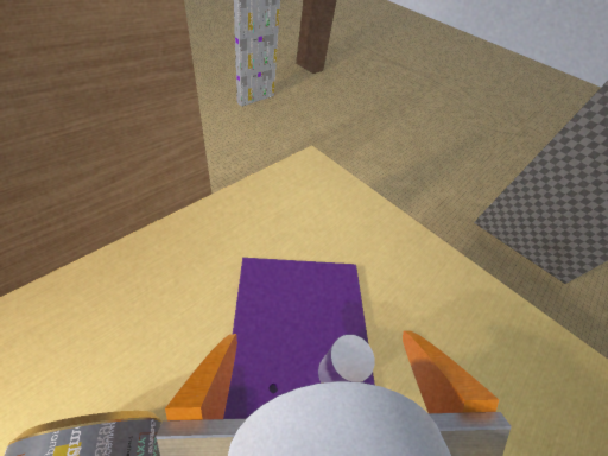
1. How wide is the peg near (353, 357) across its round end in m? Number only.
0.028
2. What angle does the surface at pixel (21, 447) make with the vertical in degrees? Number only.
61
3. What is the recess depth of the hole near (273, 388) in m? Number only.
0.004
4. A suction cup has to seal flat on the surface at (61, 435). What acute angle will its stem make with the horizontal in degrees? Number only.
88
